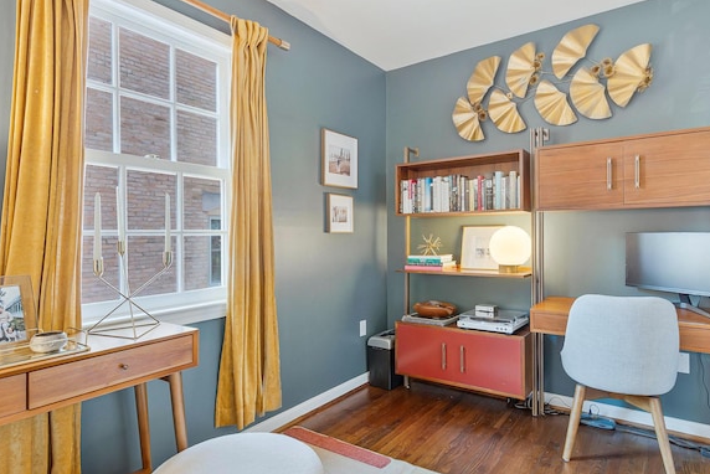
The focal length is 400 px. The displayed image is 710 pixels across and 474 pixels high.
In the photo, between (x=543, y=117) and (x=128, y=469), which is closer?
(x=128, y=469)

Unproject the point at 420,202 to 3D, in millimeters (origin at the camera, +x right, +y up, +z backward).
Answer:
(495, 256, -3006)

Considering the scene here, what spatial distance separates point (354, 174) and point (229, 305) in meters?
1.46

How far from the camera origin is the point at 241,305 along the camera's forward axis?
214 cm

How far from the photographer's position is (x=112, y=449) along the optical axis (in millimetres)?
1757

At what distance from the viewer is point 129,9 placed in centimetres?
186

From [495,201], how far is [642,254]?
35.6 inches

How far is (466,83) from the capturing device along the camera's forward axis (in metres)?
3.09

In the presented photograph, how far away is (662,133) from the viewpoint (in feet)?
6.95

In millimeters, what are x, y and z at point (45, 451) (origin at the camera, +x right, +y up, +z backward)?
(-1111, -771, -1479)

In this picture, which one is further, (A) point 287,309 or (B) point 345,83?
(B) point 345,83

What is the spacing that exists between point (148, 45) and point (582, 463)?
303cm

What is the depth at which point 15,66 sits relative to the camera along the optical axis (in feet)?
4.92

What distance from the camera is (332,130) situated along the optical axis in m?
2.91

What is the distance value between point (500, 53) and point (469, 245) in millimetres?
1425

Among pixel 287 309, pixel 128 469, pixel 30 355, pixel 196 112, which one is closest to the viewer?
pixel 30 355

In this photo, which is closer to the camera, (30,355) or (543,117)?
(30,355)

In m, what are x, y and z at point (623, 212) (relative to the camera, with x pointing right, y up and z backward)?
(1.69, 0.15, -2.45)

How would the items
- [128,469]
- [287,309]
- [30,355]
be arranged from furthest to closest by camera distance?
1. [287,309]
2. [128,469]
3. [30,355]

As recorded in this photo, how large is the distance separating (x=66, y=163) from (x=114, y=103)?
432mm

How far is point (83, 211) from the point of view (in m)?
1.76

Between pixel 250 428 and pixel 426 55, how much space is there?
2.96 metres

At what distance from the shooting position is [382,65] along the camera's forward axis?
3407 mm
